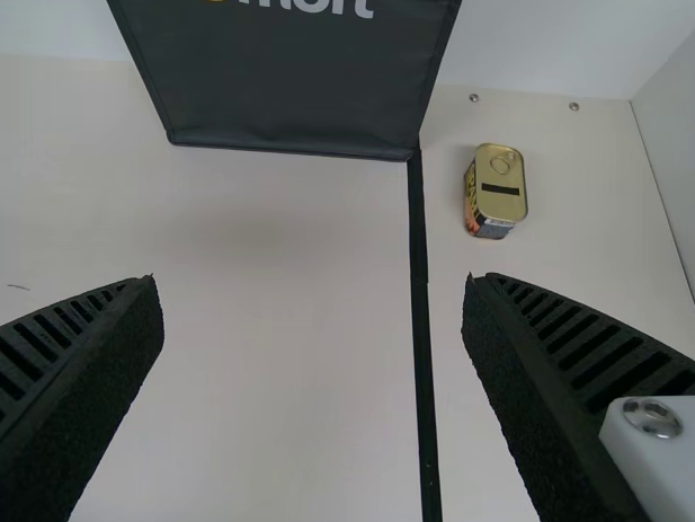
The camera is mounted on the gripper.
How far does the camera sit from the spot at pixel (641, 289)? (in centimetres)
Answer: Approx. 49.3 cm
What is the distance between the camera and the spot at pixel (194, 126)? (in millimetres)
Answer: Approx. 511 mm
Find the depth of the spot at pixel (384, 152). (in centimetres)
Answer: Approx. 53.1 cm
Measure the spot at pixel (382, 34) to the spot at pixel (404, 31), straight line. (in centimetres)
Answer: Approx. 2.0 cm
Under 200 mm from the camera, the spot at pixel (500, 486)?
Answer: No
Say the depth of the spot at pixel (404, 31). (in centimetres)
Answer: Approx. 38.5 cm
